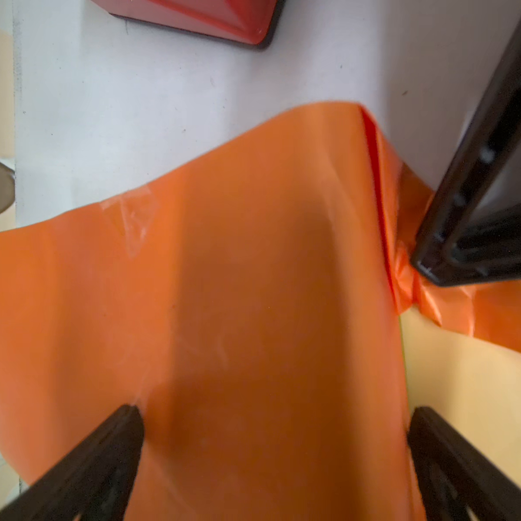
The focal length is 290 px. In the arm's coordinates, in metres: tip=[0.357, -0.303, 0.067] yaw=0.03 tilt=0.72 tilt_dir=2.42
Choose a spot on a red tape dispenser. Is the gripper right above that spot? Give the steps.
Red tape dispenser: at (200, 18)
Where the gripper would land: (339, 370)
Error right in the image: about -0.059 m
Error up in the image: about 0.165 m
Image right, in the arm's axes = (cos(yaw), sin(yaw)) = (cos(0.03), sin(0.03)) = (1.000, 0.030)
Image up, in the arm's axes = (-sin(yaw), cos(yaw)) = (-0.030, 1.000)
Move = error right * image right + error up * image up = -0.059 * (1.000, 0.030) + 0.165 * (-0.030, 1.000) = (-0.064, 0.163) m
Goal = tip + move = (0.357, -0.303) + (-0.064, 0.163) = (0.293, -0.140) m
Distance to move = sqrt((-0.064)^2 + 0.163^2) = 0.175 m
Lined up (within 0.02 m)? 0.175 >= 0.02, so no
